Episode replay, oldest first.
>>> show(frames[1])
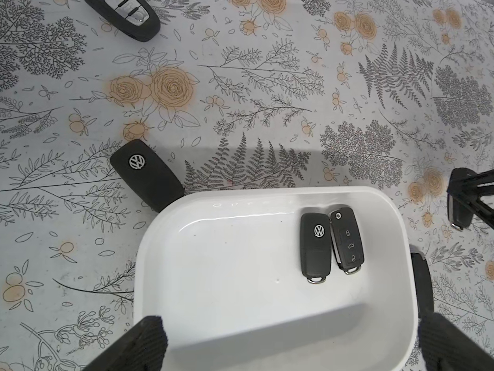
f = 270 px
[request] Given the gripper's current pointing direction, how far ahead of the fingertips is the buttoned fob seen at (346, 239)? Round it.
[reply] I'd say 17 centimetres.
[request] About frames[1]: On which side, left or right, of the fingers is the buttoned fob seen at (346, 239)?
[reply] Right!
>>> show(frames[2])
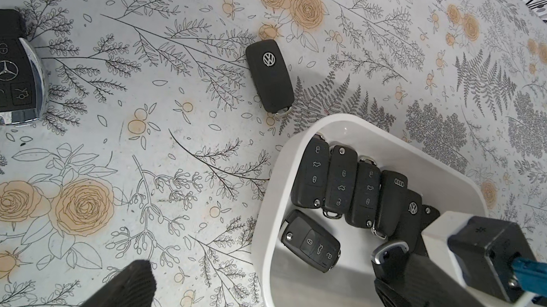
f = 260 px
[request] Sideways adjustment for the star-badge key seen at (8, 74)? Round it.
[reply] Should be 18 centimetres left.
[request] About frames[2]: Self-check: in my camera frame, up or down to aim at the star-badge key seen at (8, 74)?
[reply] Up, in the camera frame.
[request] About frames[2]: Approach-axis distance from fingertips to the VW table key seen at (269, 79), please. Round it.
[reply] It's 18 centimetres.
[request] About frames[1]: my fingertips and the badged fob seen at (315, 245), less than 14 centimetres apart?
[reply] no
